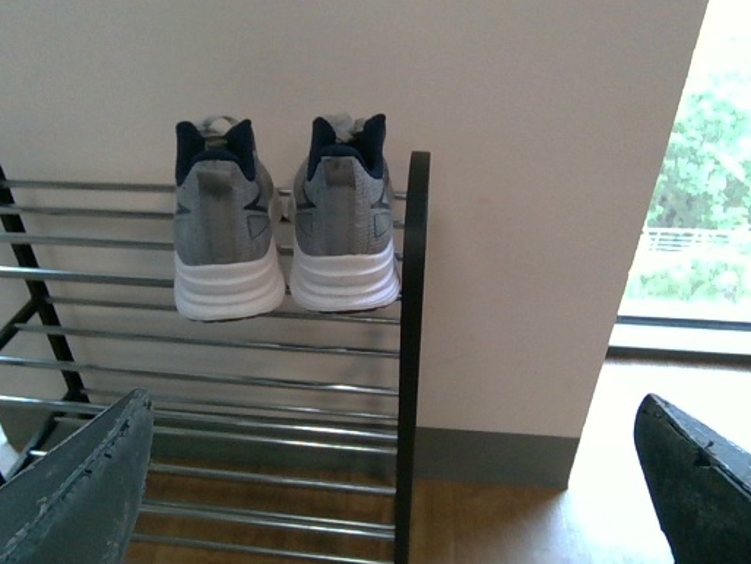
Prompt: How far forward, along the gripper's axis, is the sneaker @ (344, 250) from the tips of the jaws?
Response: About 277 mm

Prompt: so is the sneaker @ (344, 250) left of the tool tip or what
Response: Yes

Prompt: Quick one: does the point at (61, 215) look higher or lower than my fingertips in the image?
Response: Higher

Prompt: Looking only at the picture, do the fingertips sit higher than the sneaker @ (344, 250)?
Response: No

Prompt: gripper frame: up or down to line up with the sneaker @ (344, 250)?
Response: Down

